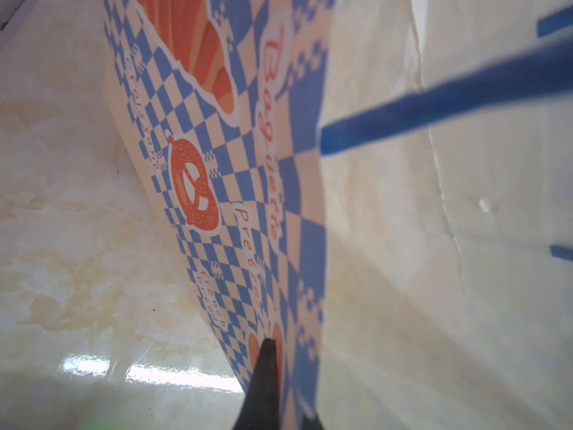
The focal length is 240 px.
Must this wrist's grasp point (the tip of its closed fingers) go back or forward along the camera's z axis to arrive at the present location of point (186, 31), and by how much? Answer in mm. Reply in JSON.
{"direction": "back", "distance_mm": 19}

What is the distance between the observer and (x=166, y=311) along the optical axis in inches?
11.30

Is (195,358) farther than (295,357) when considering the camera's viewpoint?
Yes

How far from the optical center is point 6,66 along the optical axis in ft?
0.805

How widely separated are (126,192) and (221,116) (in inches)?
10.56

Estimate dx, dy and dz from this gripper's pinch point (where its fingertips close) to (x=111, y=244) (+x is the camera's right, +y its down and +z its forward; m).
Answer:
(-0.197, -0.019, 0.176)

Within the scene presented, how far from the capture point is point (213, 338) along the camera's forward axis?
308mm

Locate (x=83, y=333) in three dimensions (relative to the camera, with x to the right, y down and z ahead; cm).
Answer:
(-21.7, 11.9, 24.9)

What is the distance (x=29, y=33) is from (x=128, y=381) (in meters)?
0.381

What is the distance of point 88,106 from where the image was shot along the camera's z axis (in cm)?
27.5

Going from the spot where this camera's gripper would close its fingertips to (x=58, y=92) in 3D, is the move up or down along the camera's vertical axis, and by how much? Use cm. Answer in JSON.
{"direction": "up", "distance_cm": 18.1}

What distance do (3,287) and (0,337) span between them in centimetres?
4.4

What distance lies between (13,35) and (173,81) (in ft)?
1.095

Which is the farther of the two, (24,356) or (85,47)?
(85,47)

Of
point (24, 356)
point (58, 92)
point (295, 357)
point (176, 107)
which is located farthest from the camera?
point (58, 92)

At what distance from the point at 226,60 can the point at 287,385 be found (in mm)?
88

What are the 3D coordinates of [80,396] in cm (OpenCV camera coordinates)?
(-21.5, 17.6, 24.2)

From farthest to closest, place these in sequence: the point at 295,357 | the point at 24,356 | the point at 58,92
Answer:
the point at 58,92
the point at 24,356
the point at 295,357

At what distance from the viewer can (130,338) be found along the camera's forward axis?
0.878 feet

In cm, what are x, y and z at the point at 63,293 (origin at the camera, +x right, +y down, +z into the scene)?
(-23.6, 7.7, 24.5)

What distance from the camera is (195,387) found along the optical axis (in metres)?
0.292

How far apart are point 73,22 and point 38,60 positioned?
62mm

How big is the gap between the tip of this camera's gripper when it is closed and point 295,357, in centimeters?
2.7

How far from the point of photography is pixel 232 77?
6.7 cm

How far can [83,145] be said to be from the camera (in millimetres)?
268

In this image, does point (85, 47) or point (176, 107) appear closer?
point (176, 107)

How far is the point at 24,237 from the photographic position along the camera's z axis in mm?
236
